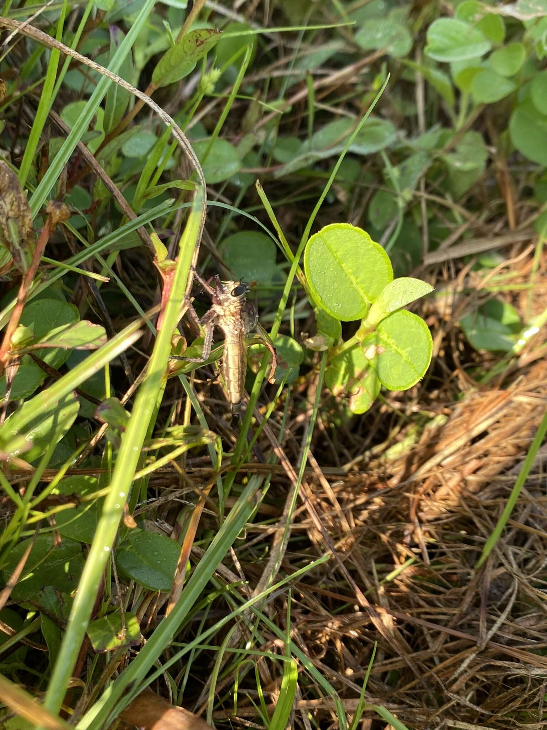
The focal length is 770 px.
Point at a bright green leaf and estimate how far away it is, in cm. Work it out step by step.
Location: (345, 270)
Endpoints: (332, 223), (359, 318)
Size in pixels = √((359 - 332)² + (318 - 223)²) = 99 px
Physical size ≈ 1.5 cm
Distance = focal length × physical size / size in pixels = 770 × 1.5 / 99 = 11.7 cm
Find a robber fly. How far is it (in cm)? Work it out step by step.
Location: (233, 333)
Endpoints: (226, 281), (236, 424)
Size in pixels = √((236 - 226)² + (424 - 281)²) = 143 px
Physical size ≈ 2.1 cm
Distance = focal length × physical size / size in pixels = 770 × 2.1 / 143 = 11.3 cm
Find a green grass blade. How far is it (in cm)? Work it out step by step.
Location: (124, 472)
Endpoints: (51, 709), (201, 191)
Size in pixels = √((201 - 51)² + (709 - 191)²) = 539 px
Physical size ≈ 6.1 cm
Distance = focal length × physical size / size in pixels = 770 × 6.1 / 539 = 8.7 cm
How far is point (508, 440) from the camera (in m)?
0.144
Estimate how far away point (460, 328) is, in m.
0.162
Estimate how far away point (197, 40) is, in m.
0.108
